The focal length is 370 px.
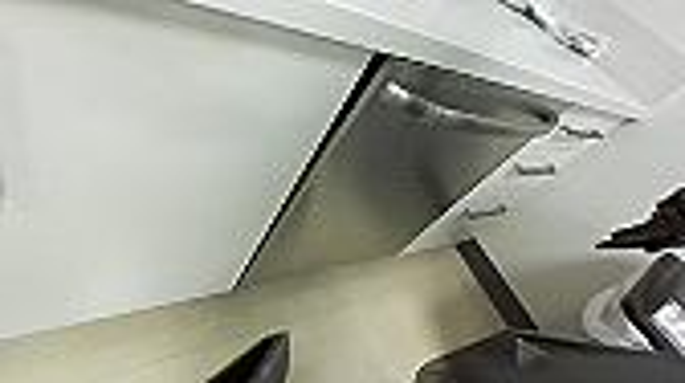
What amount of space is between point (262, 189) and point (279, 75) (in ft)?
0.852

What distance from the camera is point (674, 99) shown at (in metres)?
1.118

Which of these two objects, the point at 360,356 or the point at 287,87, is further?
the point at 360,356

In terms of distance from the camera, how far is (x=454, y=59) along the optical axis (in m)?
0.527

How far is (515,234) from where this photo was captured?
1.510 m

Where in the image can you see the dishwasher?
(389,193)

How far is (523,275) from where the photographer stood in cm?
150.0

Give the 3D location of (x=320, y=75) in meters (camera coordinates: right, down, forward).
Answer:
(-0.029, -0.154, 0.491)

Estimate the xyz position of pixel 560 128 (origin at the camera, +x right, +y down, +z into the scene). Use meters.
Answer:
(0.599, -0.173, 1.012)

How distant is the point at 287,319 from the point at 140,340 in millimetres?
392

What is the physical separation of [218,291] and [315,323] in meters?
0.342

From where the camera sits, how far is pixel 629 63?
1188 millimetres

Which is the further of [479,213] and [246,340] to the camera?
[479,213]

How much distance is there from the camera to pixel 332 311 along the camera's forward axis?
47.82 inches

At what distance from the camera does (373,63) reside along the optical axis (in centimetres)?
50.6

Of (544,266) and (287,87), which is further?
(544,266)

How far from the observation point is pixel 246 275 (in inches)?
37.16

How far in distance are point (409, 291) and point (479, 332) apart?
1.106 feet
